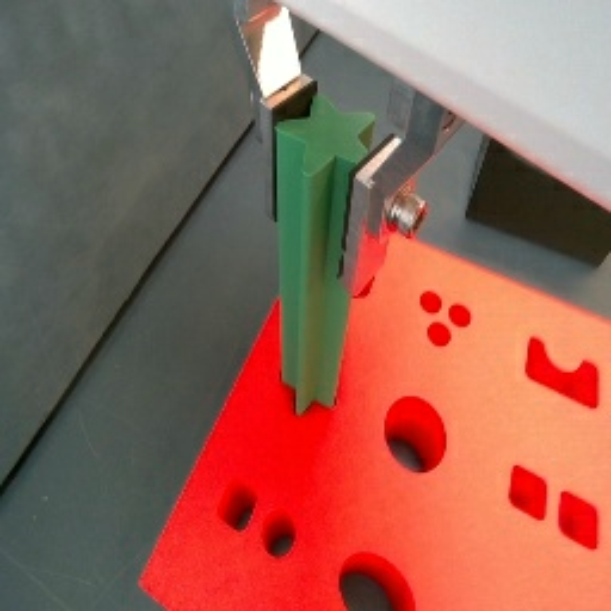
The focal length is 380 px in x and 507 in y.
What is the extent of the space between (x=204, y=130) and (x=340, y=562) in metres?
0.33

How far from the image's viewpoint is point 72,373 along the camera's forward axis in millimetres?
282

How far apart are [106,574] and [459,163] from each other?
0.41 meters

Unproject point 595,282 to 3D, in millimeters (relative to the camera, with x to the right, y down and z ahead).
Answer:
(259, -17, 323)

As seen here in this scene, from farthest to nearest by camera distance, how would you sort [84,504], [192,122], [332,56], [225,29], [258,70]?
[332,56] → [225,29] → [192,122] → [84,504] → [258,70]

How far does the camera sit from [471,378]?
0.23 m

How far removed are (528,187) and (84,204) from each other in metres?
0.37

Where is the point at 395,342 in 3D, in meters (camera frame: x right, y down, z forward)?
(0.063, 0.017, 0.243)

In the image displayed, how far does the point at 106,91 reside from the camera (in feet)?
1.06

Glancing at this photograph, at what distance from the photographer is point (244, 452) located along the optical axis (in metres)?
0.21

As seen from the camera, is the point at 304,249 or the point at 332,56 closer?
the point at 304,249

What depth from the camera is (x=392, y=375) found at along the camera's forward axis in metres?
0.23

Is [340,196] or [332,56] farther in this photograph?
[332,56]

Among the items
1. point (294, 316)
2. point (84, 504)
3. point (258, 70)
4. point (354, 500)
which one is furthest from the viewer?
point (84, 504)

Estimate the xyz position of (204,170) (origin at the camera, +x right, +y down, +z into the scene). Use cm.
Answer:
(-9.6, -10.5, 38.1)

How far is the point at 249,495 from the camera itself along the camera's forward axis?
220mm

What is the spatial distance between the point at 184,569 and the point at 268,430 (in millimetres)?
68

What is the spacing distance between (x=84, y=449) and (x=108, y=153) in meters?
0.18

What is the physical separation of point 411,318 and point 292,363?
92 millimetres

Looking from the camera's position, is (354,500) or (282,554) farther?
(282,554)

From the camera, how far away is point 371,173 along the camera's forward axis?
110mm

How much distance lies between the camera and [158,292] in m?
0.33

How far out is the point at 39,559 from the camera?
0.772ft
